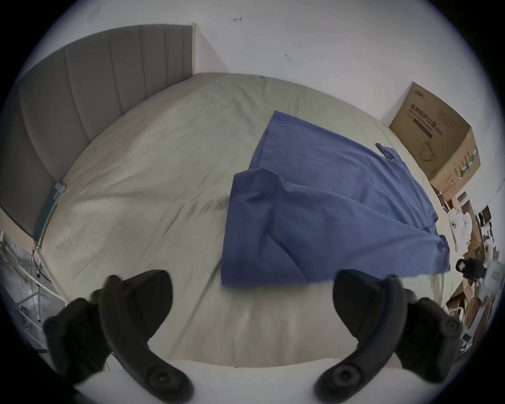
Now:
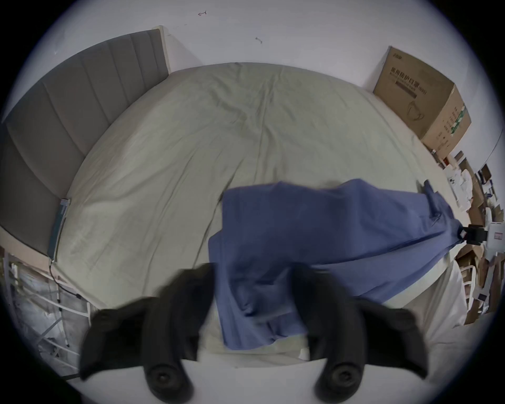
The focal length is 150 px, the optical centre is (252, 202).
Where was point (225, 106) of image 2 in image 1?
[249, 121]
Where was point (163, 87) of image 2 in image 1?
[185, 87]
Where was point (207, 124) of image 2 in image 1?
[227, 138]
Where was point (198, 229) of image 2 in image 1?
[205, 265]
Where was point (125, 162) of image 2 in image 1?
[130, 161]
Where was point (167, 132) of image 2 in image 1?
[182, 137]
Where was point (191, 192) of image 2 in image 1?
[201, 218]
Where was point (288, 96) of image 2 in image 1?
[313, 122]
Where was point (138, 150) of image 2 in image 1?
[147, 150]
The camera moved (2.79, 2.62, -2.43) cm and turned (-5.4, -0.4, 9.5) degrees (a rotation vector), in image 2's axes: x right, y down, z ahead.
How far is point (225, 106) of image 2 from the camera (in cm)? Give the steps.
Same point in image 1: (249, 121)
Lens distortion: too large to triangulate
Depth ≈ 31.7 cm
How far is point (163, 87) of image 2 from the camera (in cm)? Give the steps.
Same point in image 1: (185, 87)
Lens distortion: too large to triangulate
Depth ≈ 44.9 cm
